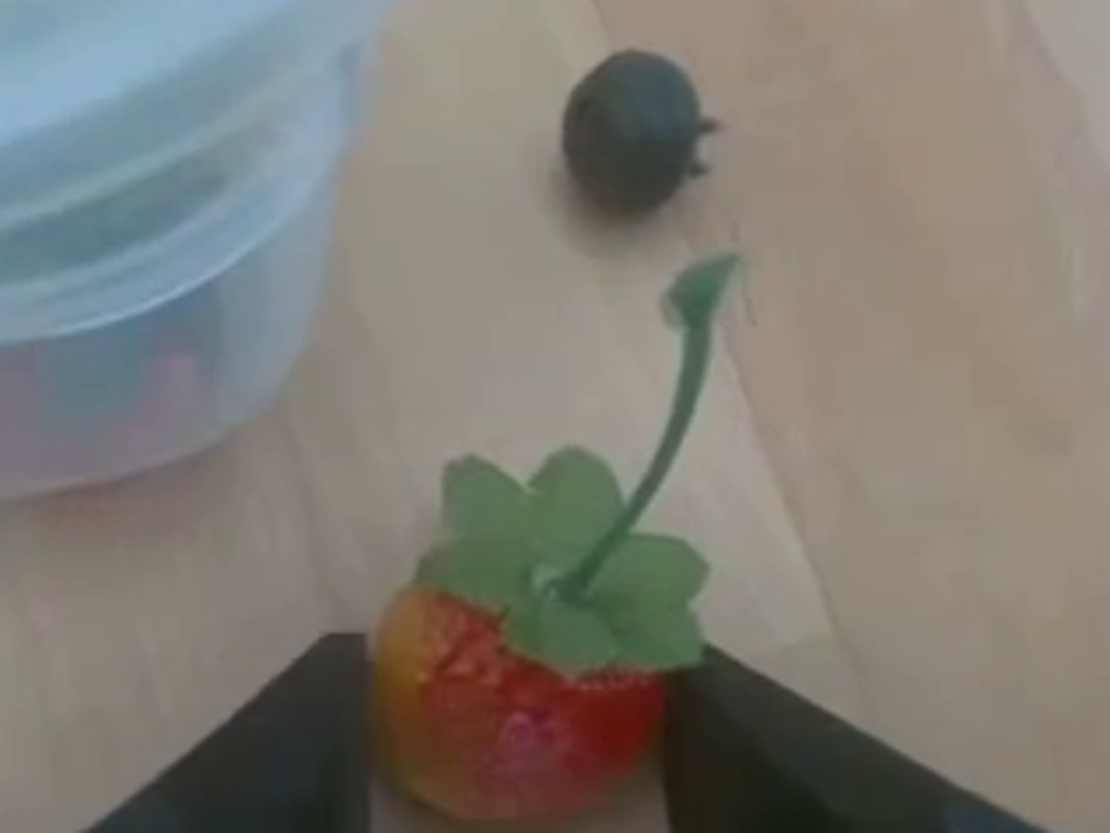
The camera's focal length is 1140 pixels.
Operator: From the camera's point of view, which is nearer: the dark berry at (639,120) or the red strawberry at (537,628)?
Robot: red strawberry
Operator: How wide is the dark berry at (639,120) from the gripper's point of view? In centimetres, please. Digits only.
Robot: 1.6
